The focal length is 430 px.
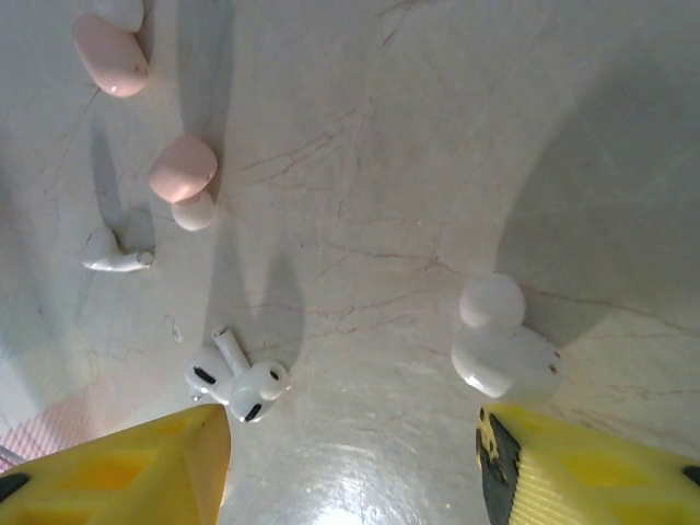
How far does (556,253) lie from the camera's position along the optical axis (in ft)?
0.265

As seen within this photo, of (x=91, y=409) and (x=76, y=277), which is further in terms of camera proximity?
(x=91, y=409)

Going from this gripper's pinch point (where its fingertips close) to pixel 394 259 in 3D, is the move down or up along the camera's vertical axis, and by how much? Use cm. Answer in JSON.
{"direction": "up", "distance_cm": 3.6}

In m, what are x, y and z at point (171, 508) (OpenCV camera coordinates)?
(-0.027, 0.037, 0.065)

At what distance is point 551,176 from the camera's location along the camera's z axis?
76 millimetres

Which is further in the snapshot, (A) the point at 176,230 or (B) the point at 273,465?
(B) the point at 273,465

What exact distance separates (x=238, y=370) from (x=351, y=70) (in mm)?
102

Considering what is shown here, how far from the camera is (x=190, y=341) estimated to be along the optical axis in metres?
0.167

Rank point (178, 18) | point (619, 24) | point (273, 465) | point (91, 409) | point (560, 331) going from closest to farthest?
point (619, 24), point (560, 331), point (178, 18), point (273, 465), point (91, 409)

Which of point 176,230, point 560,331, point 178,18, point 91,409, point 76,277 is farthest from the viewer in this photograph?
point 91,409

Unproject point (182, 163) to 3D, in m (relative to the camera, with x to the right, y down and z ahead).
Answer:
(-0.043, -0.027, 0.113)

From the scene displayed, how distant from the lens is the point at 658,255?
2.82 inches

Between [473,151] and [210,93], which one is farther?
[210,93]

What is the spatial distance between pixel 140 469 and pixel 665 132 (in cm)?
9.7

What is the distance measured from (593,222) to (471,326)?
30 millimetres

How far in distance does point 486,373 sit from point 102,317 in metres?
0.188

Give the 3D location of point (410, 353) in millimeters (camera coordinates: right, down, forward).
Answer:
(17, 23, 109)

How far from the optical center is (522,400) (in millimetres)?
86

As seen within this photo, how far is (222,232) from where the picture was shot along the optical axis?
13.1 cm

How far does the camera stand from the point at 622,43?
0.209ft

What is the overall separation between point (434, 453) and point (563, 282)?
63 millimetres

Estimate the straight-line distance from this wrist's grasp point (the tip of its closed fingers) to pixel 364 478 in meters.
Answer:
0.060

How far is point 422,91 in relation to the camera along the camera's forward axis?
0.082 m

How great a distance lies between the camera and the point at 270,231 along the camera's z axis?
120 mm

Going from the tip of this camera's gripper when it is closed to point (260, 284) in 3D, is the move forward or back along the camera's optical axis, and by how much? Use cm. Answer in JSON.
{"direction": "forward", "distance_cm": 3.8}

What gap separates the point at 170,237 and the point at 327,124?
80mm

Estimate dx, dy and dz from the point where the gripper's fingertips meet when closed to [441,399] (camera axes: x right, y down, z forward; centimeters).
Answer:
(2.3, 0.0, 1.7)
